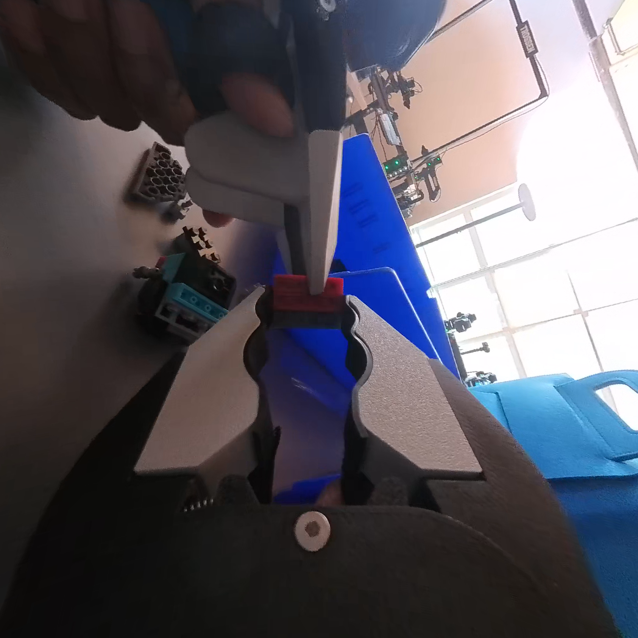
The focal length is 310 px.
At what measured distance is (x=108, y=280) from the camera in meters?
0.134

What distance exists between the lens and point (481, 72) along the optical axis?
123.54 inches

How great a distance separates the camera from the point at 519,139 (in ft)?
10.692

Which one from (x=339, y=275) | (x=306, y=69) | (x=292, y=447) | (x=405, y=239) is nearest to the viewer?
(x=306, y=69)

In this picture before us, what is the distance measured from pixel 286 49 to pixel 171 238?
109 millimetres

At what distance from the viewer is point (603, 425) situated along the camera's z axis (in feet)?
1.292

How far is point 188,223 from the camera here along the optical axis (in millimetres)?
190

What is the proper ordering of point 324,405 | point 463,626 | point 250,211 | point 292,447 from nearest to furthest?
1. point 463,626
2. point 250,211
3. point 292,447
4. point 324,405

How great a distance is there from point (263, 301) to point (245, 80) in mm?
78

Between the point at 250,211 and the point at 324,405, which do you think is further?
the point at 324,405

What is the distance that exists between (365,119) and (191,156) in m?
3.949

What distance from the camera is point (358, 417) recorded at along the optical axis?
0.075 m

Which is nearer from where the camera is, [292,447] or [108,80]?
[108,80]

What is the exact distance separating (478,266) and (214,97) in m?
4.091

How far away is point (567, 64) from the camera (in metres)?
2.999

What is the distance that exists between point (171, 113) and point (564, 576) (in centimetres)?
18.2

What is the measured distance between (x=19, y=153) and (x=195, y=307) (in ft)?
0.290

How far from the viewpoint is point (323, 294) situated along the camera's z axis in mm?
142

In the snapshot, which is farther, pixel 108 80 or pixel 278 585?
pixel 108 80

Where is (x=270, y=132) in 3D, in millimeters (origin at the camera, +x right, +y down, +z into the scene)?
(-19, -71, 117)

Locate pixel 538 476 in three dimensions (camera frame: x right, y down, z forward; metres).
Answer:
(0.046, 0.033, 0.064)

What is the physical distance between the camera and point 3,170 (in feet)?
0.366

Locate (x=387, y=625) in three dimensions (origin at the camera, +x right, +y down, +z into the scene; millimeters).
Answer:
(9, 42, 41)
